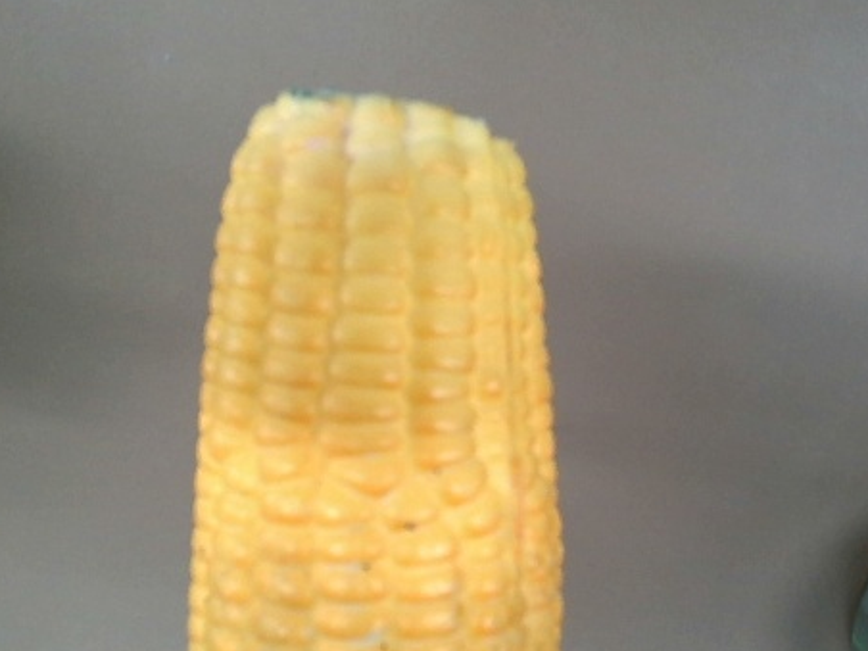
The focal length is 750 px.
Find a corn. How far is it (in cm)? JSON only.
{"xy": [377, 561], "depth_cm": 8.5}
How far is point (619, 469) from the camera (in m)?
0.523
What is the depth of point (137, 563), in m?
0.567
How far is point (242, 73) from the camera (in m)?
0.425
